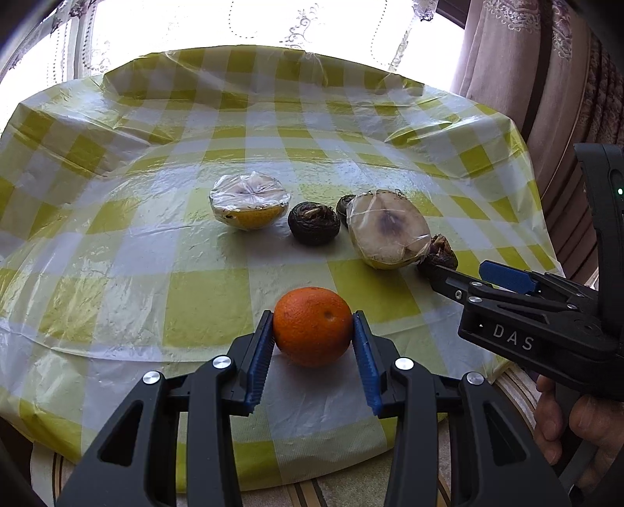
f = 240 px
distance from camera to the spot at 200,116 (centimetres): 35.7
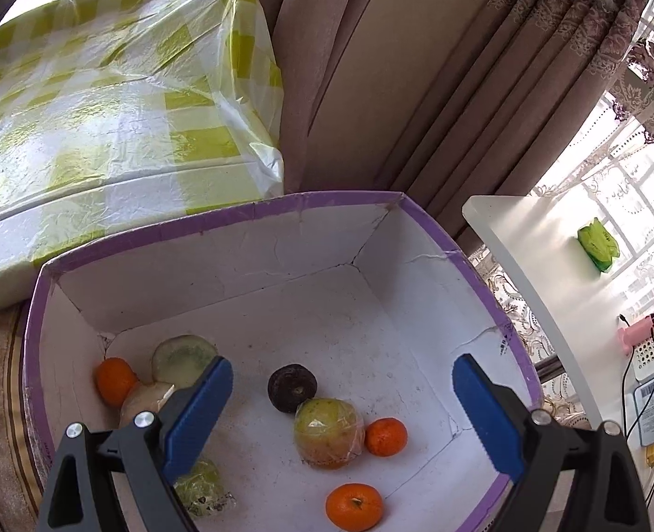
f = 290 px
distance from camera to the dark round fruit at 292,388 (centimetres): 21.1
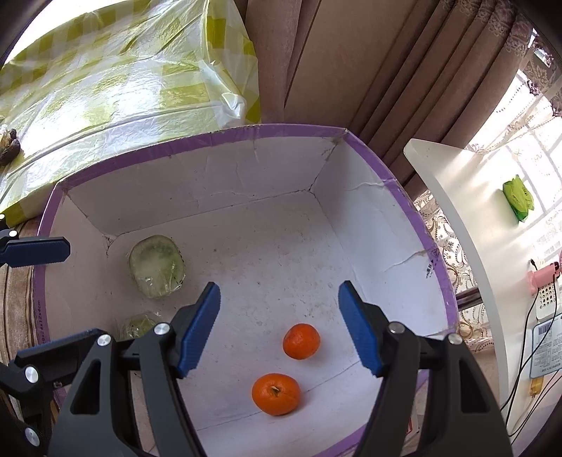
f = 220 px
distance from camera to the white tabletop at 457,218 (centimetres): 19.1
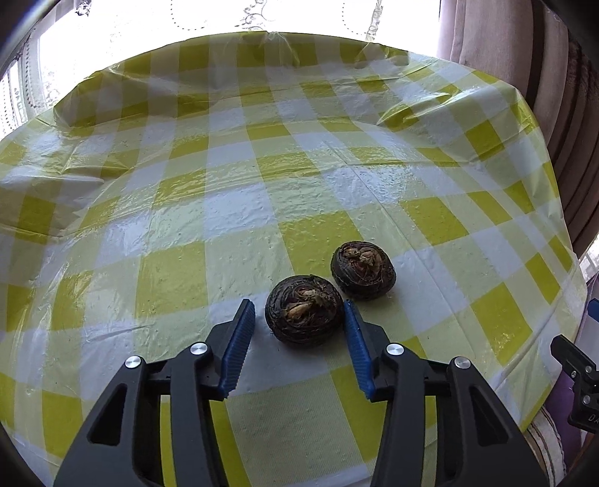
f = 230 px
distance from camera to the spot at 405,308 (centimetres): 13.0
